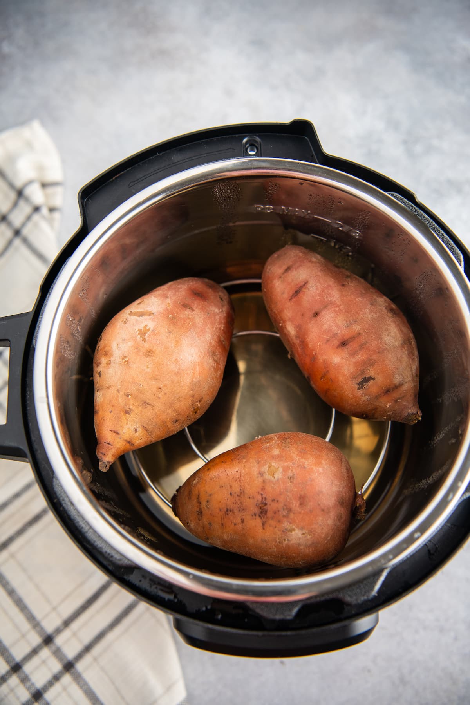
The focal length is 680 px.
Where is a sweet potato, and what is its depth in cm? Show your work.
Position in the image: (159, 365)
Endpoints: (100, 468), (213, 282)
Apparent size = √((213 − 100)² + (468 − 282)²) = 218 px
True size ≈ 13.3 cm
Distance = focal length × true size / apparent size = 680 × 13.3 / 218 = 41.5 cm
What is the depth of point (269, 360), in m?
0.508
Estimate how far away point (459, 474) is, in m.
0.366
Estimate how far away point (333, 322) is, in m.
0.424
